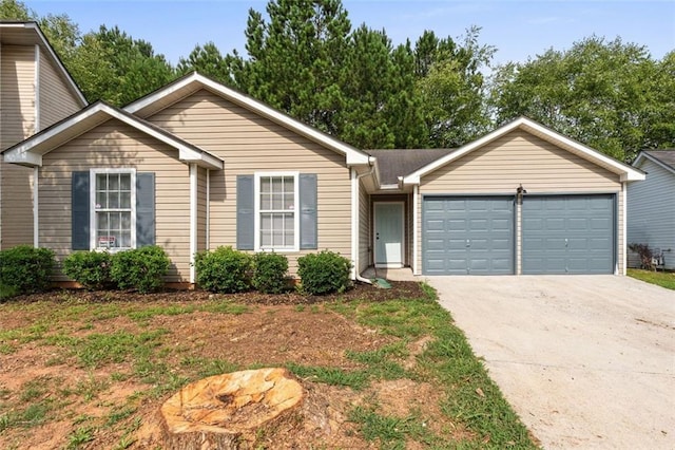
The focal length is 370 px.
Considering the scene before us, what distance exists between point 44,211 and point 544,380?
366 inches

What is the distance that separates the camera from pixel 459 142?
24.5m

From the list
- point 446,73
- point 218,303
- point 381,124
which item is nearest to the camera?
point 218,303

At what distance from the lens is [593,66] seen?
2466 centimetres

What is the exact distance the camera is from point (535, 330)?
5.37 metres

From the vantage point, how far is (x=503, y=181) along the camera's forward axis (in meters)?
10.2

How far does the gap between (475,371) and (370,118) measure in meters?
17.2

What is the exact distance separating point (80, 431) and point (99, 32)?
33027 millimetres

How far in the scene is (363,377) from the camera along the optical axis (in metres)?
3.52

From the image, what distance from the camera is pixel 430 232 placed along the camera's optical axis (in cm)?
1025

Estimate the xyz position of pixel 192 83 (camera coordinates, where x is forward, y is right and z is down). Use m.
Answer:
(8.32, -3.26, -3.17)

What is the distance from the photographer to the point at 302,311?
20.2ft

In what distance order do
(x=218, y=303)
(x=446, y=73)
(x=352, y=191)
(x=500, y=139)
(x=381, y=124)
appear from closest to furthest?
(x=218, y=303) < (x=352, y=191) < (x=500, y=139) < (x=381, y=124) < (x=446, y=73)

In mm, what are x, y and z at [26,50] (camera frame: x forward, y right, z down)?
(10453, -8779, -4934)

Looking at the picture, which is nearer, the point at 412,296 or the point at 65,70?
the point at 412,296

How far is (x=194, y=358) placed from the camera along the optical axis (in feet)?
13.1

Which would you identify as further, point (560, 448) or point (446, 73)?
point (446, 73)

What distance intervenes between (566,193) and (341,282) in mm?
6999

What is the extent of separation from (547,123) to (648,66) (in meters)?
6.56

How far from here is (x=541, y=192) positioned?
10062mm

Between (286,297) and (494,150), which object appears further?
(494,150)

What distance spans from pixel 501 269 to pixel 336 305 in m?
5.81

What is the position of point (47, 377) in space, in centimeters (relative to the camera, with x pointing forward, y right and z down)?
(360, -282, 148)
